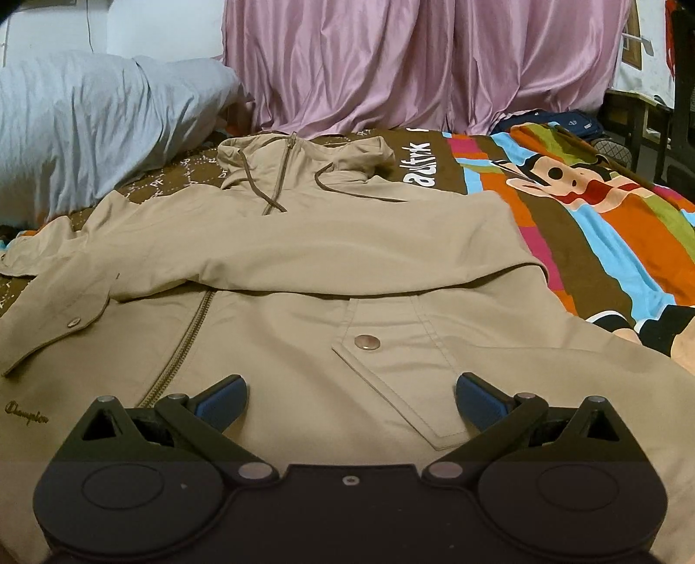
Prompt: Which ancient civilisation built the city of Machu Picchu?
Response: The Inca civilisation

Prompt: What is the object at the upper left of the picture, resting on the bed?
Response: A pale blue-grey pillow

Prompt: Tell me the distance from the viewpoint to the snap pocket located at column 391, row 360.
Response: roughly 0.169 m

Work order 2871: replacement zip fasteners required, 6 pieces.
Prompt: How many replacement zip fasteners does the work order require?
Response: The work order requires 6 pieces.

Prompt: How far is the tan hooded jacket located at column 330, row 260 from me, looking through this camera?
Response: roughly 0.261 m

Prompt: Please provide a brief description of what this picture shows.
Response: A tan jacket is spread out on a bed with a colourful patterned cover, with a dark gripper visible in the foreground and a pink curtain behind.

